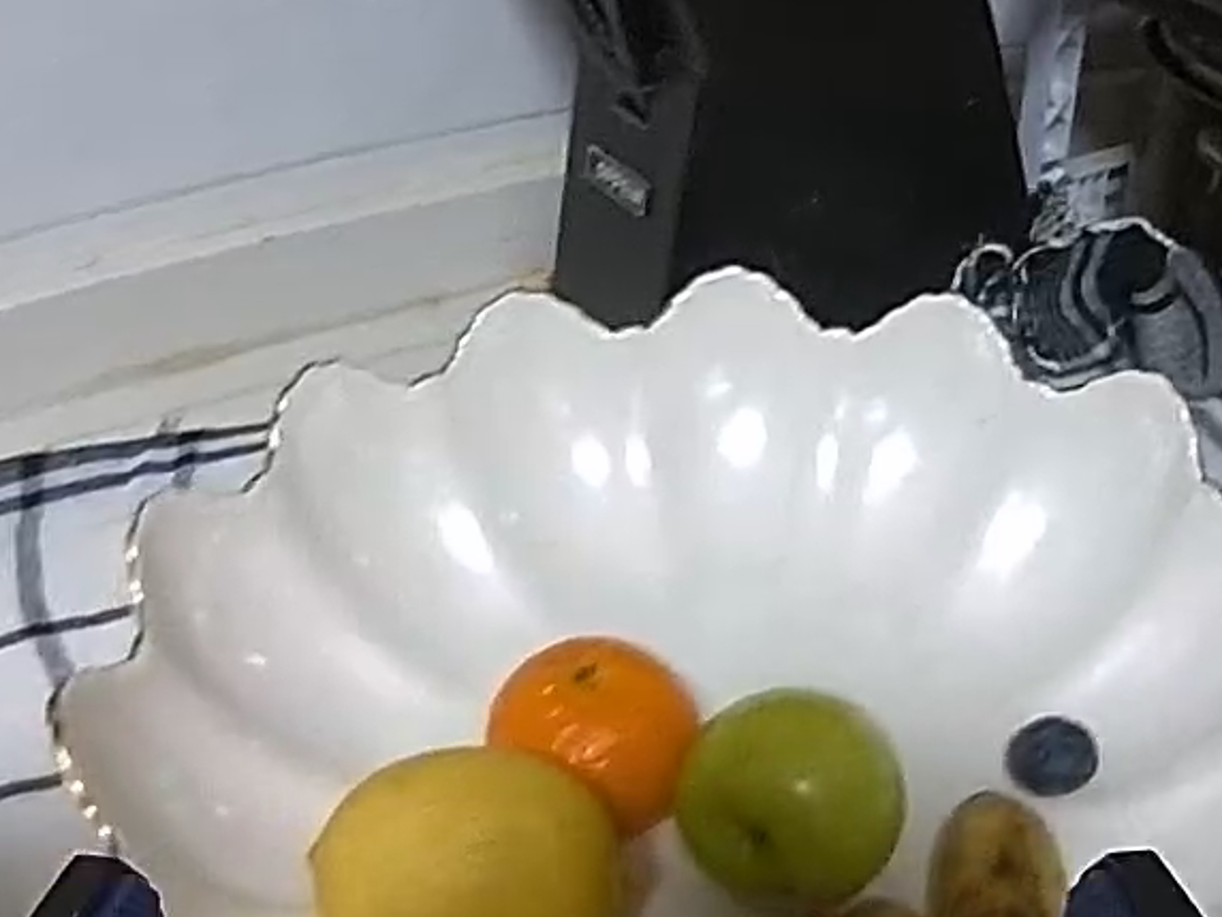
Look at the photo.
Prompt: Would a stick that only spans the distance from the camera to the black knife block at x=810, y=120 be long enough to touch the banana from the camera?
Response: yes

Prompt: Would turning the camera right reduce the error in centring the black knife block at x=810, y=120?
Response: yes

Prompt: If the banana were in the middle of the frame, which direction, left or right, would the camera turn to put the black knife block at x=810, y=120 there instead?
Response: left

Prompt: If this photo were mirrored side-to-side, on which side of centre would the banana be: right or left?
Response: left

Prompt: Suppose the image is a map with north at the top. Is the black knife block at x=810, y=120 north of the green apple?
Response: yes

